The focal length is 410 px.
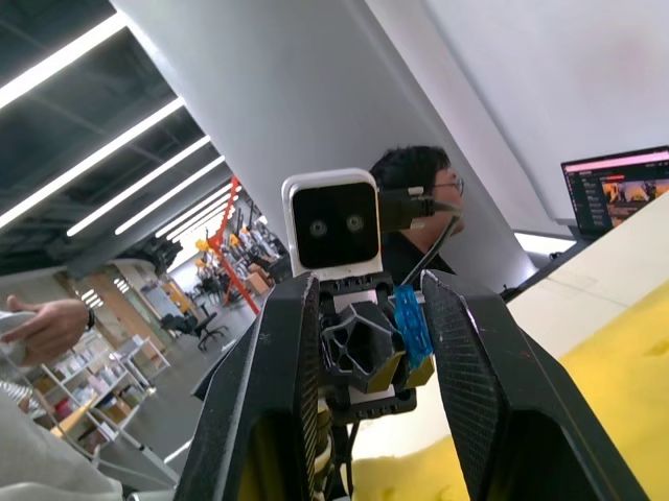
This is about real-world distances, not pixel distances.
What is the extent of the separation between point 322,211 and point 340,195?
0.45 inches

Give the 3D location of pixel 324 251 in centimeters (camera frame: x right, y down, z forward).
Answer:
(-0.5, 0.2, 20.1)

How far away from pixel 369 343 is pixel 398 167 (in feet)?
2.734

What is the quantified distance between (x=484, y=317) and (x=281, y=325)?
0.035m

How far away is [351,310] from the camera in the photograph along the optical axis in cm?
12.3

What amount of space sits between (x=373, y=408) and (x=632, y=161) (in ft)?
3.600

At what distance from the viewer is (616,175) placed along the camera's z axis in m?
0.981

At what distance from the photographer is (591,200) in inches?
43.20

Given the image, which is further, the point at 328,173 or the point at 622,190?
the point at 622,190

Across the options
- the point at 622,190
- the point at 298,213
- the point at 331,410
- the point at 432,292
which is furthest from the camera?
the point at 622,190

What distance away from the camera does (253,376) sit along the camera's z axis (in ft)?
0.206

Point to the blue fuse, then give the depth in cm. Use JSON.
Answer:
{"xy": [408, 325], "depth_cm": 10.1}

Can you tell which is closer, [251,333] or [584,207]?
[251,333]

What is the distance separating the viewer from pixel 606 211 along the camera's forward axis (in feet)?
3.494

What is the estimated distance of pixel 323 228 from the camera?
19.9 cm

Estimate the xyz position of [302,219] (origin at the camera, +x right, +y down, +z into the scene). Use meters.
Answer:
(-0.015, -0.013, 0.196)

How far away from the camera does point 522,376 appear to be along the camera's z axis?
0.203ft

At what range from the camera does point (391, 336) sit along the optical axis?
10.3 centimetres
